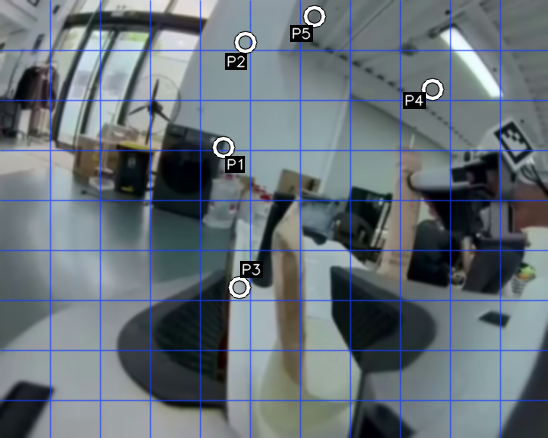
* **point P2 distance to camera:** 1.80m
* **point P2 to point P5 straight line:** 1.01m
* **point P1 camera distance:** 1.61m
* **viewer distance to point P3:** 0.31m
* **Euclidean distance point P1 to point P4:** 3.22m
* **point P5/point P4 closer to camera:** Point P5
